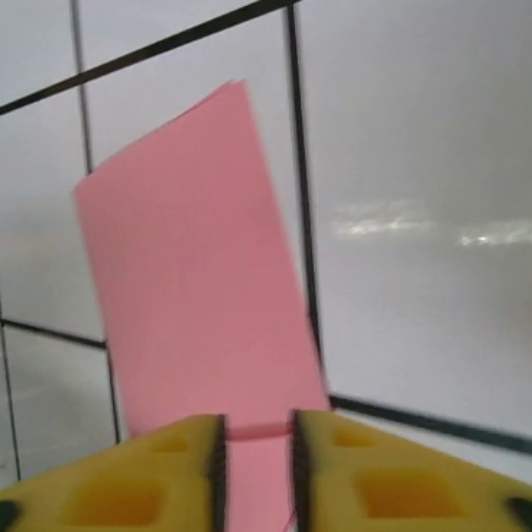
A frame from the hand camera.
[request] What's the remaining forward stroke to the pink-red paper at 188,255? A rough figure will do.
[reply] 9 centimeters
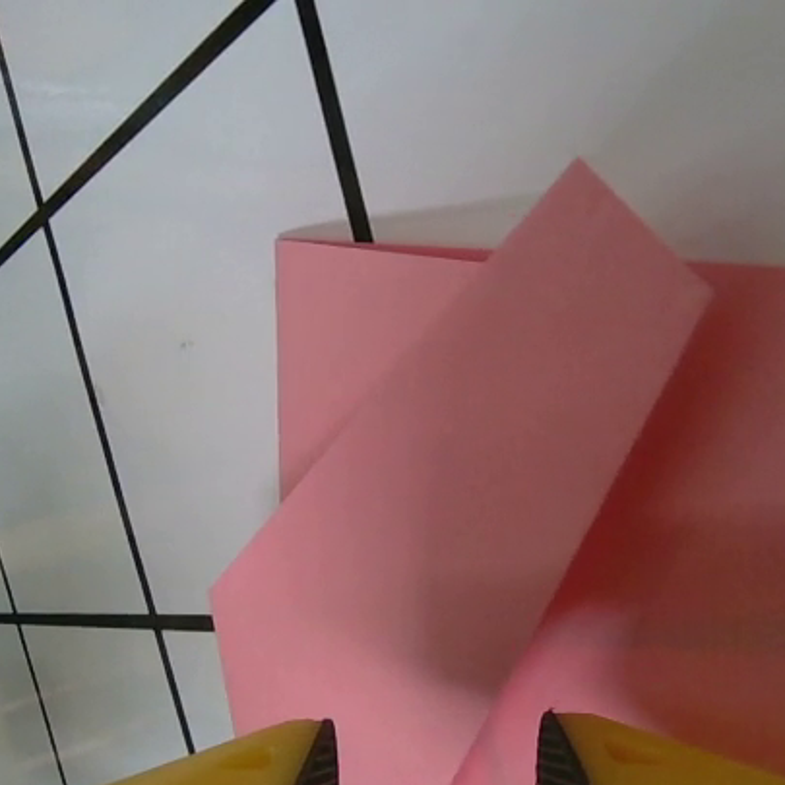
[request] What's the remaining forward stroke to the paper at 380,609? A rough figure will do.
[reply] 3 centimeters
